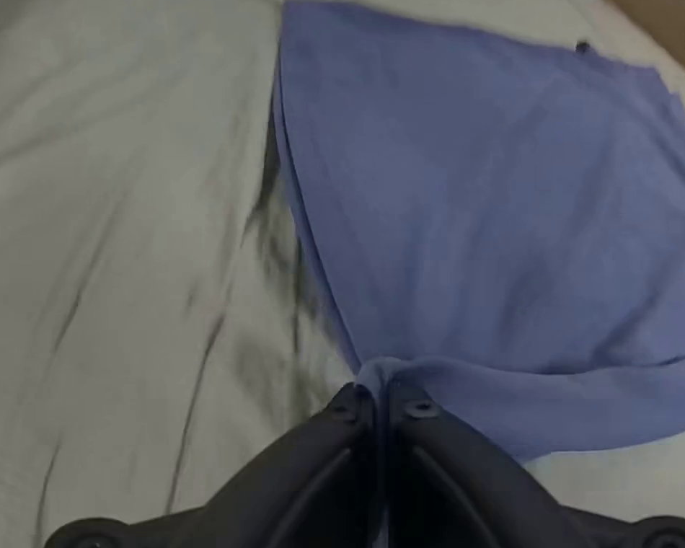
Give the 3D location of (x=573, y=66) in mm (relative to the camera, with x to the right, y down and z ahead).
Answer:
(281, -247, 401)

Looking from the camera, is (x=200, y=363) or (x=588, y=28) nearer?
(x=200, y=363)

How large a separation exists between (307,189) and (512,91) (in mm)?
240

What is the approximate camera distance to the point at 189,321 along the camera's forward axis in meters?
0.19

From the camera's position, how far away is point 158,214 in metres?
0.21

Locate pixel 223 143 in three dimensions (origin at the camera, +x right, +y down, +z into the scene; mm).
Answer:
(-78, -82, 249)

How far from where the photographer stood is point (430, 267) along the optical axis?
8.72 inches

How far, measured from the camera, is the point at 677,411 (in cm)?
20.1

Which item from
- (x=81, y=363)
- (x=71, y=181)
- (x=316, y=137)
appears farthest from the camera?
(x=316, y=137)

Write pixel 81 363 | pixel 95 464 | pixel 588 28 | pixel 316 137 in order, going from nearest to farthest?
pixel 95 464 < pixel 81 363 < pixel 316 137 < pixel 588 28

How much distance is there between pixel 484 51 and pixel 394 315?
324 millimetres

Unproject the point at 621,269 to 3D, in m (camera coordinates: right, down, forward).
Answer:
(0.204, 0.003, 0.257)

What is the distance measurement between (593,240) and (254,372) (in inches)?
9.83

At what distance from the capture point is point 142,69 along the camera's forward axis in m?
0.28

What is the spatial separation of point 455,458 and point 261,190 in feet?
0.64

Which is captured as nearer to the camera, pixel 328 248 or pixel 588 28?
pixel 328 248

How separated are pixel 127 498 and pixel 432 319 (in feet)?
0.54

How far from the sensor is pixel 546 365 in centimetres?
20.7

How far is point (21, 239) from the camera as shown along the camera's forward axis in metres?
0.19

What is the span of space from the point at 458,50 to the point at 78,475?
44.2 cm

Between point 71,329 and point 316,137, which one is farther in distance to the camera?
point 316,137

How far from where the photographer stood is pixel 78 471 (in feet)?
0.46

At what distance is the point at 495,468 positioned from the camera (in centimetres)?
7.0
